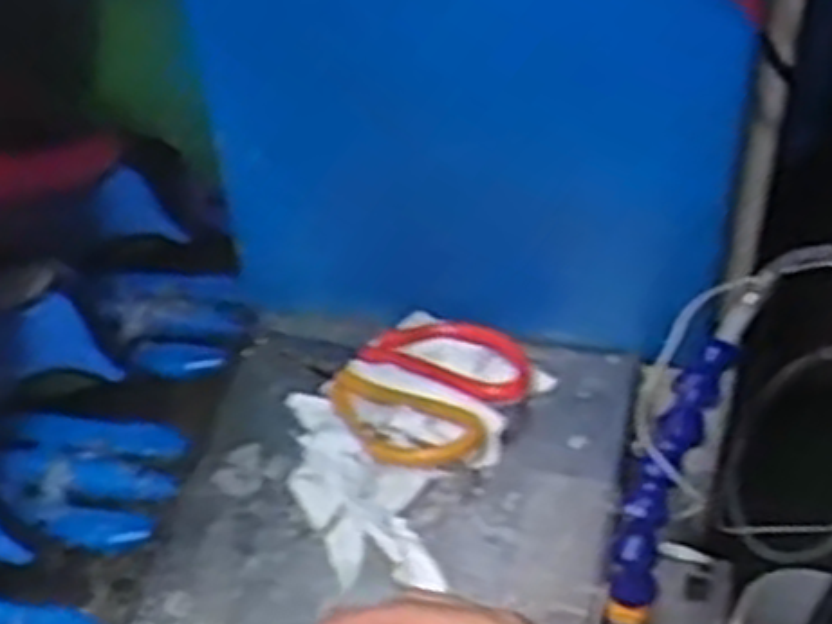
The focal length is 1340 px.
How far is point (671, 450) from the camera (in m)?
0.639
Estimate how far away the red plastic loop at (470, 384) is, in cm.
78.8
